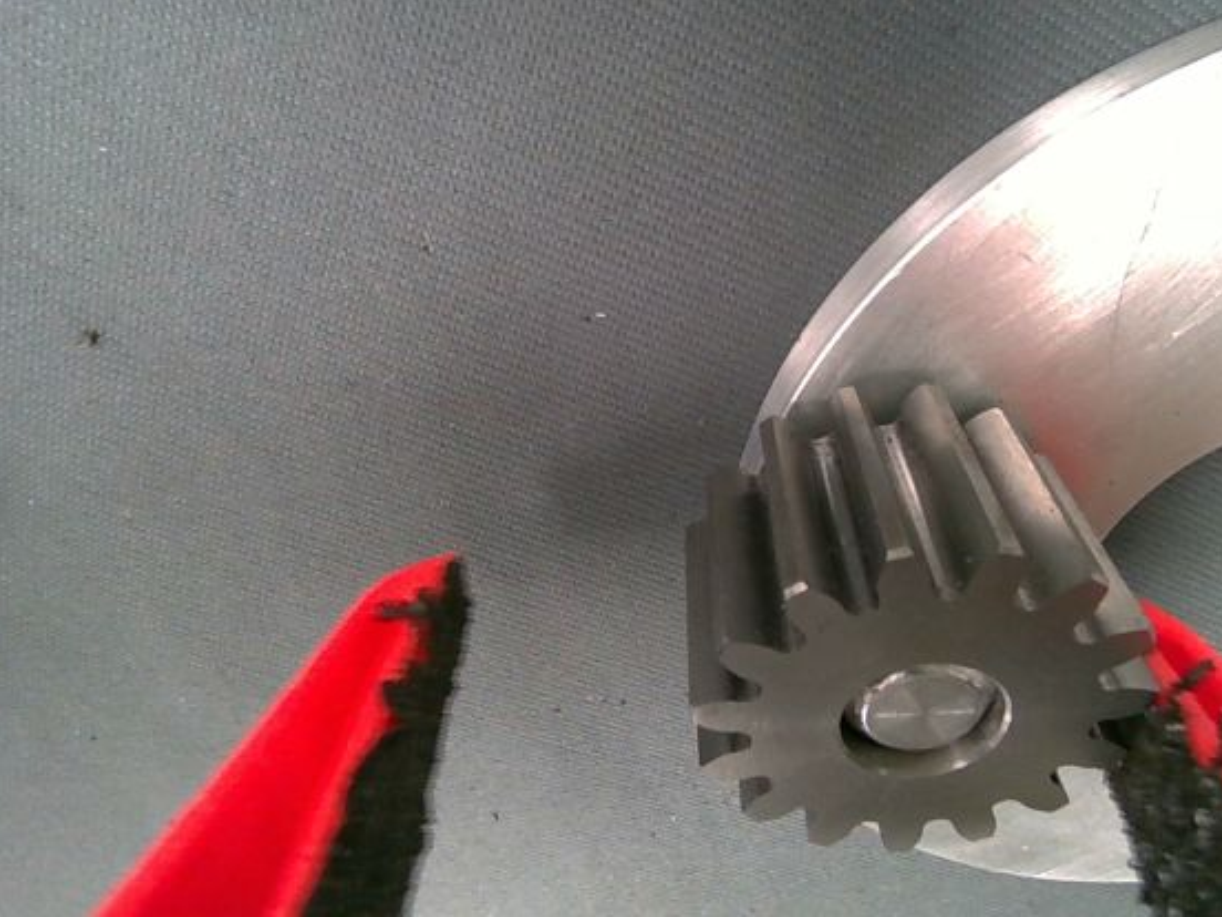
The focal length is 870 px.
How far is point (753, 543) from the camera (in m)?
0.085
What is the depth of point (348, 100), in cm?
8.4
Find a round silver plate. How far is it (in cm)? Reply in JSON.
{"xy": [1141, 275], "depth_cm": 8.8}
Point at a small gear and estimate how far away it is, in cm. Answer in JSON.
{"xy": [919, 634], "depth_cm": 7.4}
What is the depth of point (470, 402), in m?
0.103
